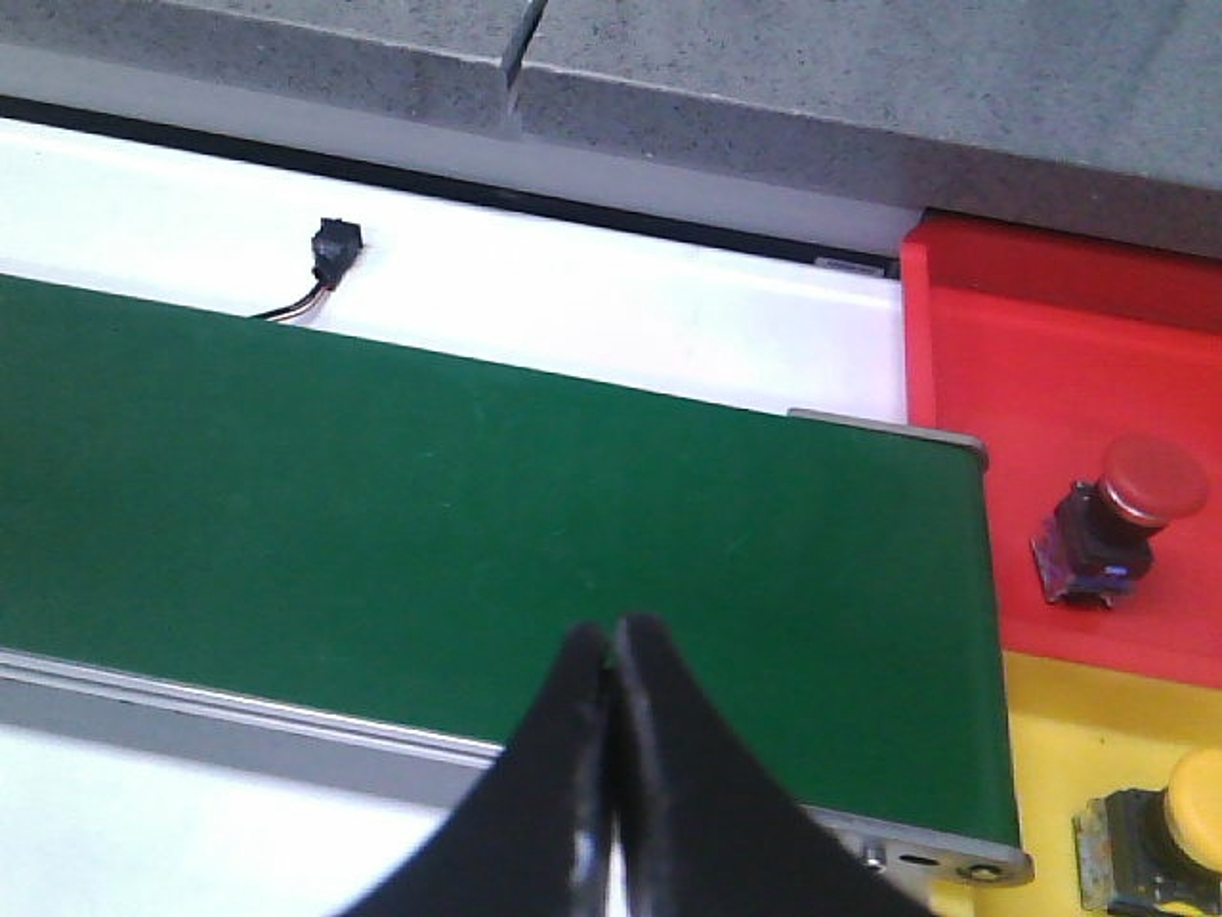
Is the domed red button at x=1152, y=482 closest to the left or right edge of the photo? Right
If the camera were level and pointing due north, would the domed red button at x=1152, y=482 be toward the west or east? East
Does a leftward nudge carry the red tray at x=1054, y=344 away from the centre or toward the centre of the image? Toward the centre
